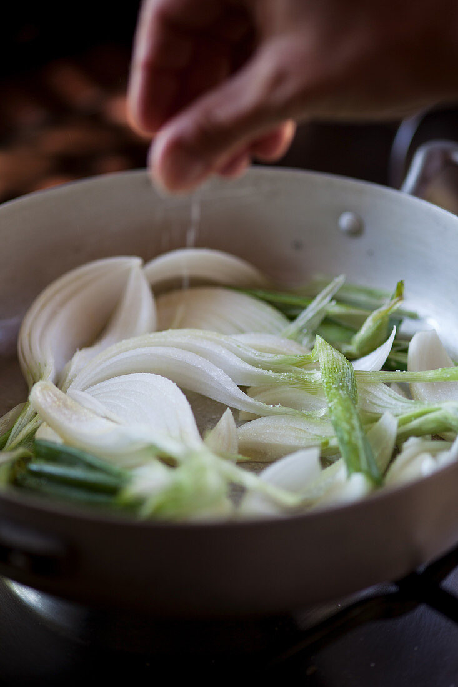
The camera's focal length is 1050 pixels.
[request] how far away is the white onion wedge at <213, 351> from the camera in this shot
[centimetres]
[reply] Roughly 43.4 cm
